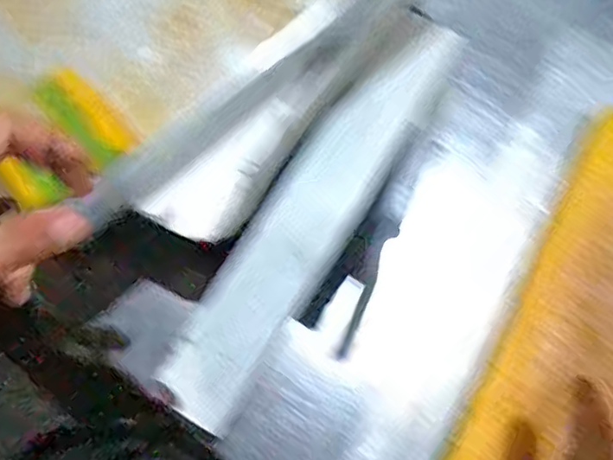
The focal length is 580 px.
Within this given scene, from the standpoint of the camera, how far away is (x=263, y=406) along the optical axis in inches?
20.96

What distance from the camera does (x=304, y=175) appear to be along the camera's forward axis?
0.552 meters

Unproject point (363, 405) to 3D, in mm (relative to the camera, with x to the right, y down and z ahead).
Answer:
(53, 161, 537)

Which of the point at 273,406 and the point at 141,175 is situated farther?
the point at 273,406

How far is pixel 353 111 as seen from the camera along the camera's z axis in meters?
0.563

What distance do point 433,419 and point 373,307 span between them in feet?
0.371

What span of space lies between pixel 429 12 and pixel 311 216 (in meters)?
0.233

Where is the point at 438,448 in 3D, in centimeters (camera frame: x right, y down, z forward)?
(11.7, 19.3, 51.4)

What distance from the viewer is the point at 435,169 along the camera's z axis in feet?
1.913

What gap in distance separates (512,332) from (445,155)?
0.185m

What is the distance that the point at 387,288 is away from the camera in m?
0.558

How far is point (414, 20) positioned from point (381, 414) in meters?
0.378

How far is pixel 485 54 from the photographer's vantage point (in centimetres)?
60.0

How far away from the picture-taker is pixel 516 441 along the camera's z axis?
493 millimetres

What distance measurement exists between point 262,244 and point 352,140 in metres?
0.134

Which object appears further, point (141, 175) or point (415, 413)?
point (415, 413)

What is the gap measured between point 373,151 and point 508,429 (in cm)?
27.8

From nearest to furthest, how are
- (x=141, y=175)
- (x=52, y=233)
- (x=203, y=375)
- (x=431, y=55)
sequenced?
(x=52, y=233), (x=141, y=175), (x=203, y=375), (x=431, y=55)

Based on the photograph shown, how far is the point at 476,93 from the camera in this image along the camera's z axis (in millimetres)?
600

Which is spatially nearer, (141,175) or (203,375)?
(141,175)

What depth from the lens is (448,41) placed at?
58.7cm

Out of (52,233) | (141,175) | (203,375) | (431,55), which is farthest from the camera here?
(431,55)

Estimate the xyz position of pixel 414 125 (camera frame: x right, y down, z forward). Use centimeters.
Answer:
(10.6, -10.3, 57.4)
